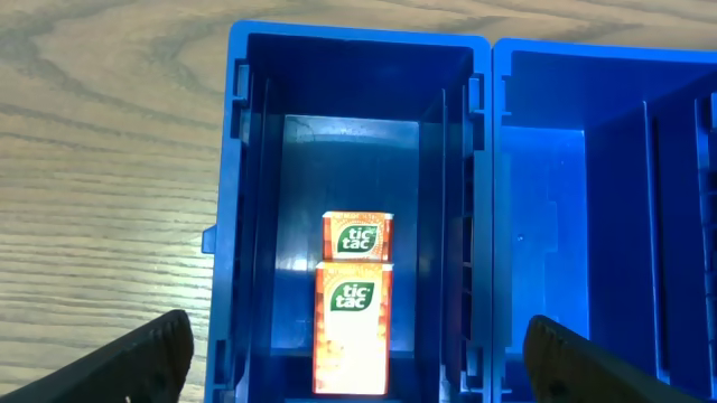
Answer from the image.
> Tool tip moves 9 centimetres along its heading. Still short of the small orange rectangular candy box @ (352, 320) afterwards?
no
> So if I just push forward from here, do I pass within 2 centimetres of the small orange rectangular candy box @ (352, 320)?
no
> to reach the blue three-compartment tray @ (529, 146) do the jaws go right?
yes
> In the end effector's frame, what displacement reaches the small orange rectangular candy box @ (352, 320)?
left by 0.3 centimetres / down by 4.0 centimetres / forward by 4.6 centimetres
